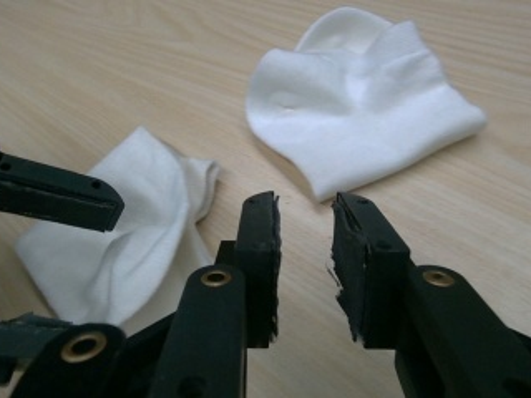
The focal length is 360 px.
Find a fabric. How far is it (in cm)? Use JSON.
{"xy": [357, 108], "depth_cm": 17.1}
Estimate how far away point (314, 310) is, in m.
0.136
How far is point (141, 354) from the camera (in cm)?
5.9
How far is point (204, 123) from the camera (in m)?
0.201
